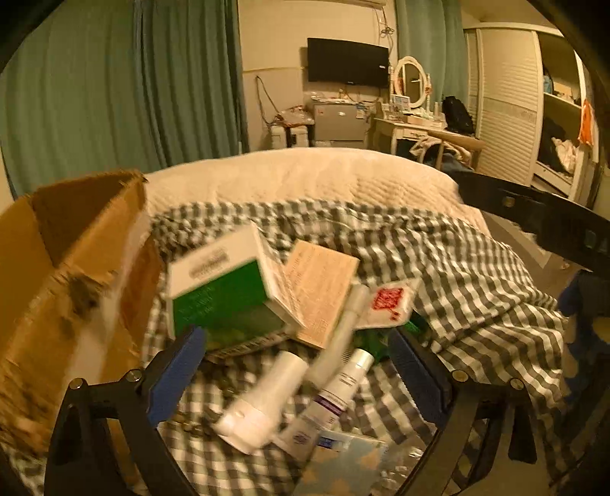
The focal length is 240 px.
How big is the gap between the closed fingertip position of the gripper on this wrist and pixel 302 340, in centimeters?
9.1

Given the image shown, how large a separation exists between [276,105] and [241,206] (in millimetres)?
1897

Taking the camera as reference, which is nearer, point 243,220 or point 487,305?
point 487,305

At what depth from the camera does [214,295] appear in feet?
0.525

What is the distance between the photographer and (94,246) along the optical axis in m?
0.101

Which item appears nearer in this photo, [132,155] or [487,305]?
[487,305]

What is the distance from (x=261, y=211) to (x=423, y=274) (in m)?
0.211

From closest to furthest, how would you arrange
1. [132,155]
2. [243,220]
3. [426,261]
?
[426,261] → [243,220] → [132,155]

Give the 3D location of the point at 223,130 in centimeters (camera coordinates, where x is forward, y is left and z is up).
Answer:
(181.0, 65.2, 117.9)

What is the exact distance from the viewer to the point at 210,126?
177.5cm

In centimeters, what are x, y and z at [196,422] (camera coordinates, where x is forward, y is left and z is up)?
(16.2, 9.0, -14.6)

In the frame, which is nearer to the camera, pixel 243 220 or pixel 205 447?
pixel 205 447

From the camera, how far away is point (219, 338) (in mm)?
168

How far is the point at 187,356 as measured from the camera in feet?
0.275

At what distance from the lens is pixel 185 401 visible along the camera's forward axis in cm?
17.7

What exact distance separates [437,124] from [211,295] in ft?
7.487

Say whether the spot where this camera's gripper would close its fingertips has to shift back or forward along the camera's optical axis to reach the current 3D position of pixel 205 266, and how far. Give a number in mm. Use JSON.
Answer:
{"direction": "forward", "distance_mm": 46}

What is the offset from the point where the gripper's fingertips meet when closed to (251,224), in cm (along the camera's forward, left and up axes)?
(5.5, 3.6, 6.4)

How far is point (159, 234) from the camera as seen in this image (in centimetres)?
27.5

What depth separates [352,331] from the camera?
223mm

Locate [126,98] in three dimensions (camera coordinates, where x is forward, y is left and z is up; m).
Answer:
(1.160, 1.371, 1.311)

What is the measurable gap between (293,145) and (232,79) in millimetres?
904

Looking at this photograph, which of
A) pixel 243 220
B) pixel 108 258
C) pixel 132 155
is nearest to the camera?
pixel 108 258

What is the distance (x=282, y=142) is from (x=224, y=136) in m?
0.700

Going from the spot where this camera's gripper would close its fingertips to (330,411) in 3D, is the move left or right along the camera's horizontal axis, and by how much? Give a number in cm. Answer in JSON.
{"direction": "right", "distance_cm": 3.0}

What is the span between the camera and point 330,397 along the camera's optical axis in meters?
0.175

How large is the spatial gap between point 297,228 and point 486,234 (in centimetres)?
29.2
